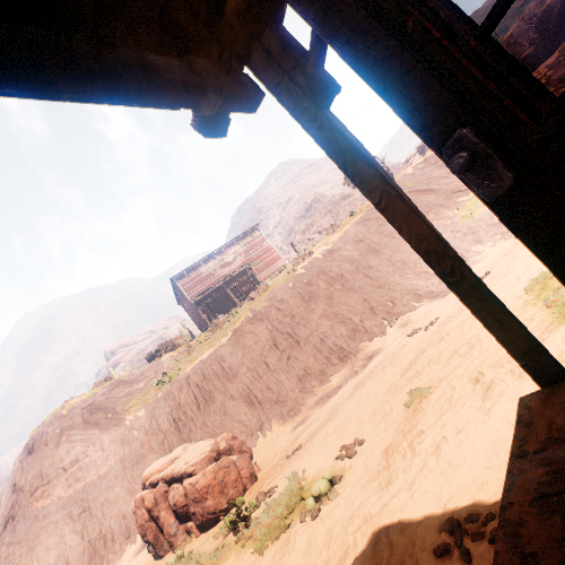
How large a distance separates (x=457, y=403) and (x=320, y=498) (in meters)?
2.35

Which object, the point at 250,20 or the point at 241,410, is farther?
the point at 241,410

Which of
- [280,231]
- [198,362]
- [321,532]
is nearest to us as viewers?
[321,532]

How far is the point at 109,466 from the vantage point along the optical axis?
1603cm

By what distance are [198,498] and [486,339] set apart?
7.27 metres

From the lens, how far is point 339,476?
5.42 metres

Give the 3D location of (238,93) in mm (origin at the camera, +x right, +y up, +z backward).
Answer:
(-270, 1174, -2272)

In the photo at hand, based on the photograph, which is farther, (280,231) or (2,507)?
(280,231)

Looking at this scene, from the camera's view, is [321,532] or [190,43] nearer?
[190,43]

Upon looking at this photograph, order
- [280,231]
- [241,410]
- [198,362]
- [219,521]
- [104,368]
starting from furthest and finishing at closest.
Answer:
[104,368], [280,231], [198,362], [241,410], [219,521]

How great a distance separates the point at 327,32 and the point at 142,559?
550 inches

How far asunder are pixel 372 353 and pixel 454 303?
3.60m

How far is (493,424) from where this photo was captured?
3.78 metres

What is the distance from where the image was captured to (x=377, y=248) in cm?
1807

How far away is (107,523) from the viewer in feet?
47.1

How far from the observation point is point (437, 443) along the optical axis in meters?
4.33

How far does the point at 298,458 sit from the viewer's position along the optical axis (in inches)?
328

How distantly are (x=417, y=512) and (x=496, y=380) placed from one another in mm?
2107

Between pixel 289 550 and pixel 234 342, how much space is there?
488 inches

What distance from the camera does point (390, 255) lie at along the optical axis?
1736 centimetres

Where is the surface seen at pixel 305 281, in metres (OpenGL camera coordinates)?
(1.17, 0.01, -18.21)

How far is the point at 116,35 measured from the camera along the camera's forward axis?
187 centimetres

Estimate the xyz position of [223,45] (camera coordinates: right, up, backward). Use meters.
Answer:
(-0.36, 1.45, -2.25)
